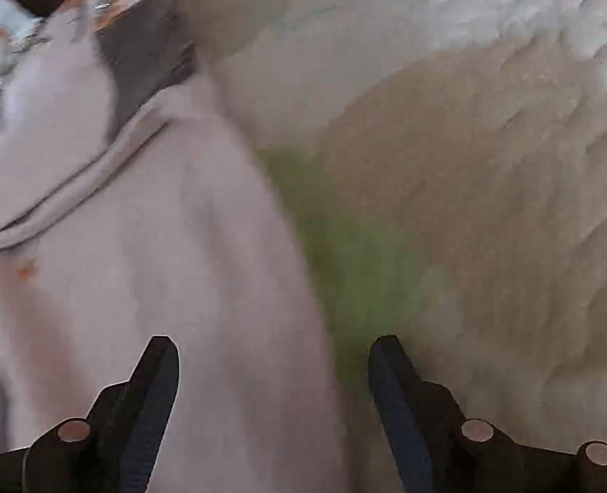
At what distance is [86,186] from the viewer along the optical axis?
22.9cm

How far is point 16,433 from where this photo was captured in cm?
18.1

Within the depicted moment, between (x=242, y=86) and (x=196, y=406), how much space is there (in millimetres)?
157

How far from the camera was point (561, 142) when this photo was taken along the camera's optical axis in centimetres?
12.5

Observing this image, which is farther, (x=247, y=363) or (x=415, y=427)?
(x=247, y=363)

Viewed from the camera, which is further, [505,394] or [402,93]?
[402,93]

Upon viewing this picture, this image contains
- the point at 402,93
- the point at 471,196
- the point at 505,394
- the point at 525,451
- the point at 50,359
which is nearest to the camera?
the point at 525,451

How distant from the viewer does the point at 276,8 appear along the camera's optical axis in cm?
22.7

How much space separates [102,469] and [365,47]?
0.616ft

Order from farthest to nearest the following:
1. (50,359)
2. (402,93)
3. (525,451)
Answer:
(50,359) → (402,93) → (525,451)

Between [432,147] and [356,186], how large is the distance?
0.032m

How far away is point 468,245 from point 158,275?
4.96 inches

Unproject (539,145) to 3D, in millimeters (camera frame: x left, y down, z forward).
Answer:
(-80, -33, 128)

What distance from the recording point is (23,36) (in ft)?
1.434

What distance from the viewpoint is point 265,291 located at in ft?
0.502

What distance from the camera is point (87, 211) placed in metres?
0.230

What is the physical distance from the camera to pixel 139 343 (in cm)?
17.3

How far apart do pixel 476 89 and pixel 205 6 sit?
20.3 cm

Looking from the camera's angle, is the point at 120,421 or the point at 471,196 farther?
the point at 471,196

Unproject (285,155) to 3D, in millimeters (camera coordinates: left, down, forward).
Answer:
(7, -38, 182)

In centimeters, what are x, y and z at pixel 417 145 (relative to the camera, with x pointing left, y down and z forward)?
(-4.2, -3.7, 15.3)

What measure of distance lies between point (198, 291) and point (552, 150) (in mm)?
140

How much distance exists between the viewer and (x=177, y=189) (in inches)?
7.72
